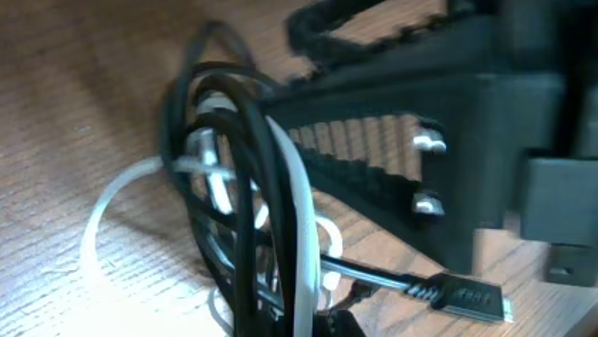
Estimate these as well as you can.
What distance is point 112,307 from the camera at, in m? 0.21 m
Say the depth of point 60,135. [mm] 198 mm
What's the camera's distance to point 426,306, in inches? 12 in
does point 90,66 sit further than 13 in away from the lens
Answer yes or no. No
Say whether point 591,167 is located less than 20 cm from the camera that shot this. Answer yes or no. Yes
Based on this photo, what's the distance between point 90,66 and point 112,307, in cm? 11 cm
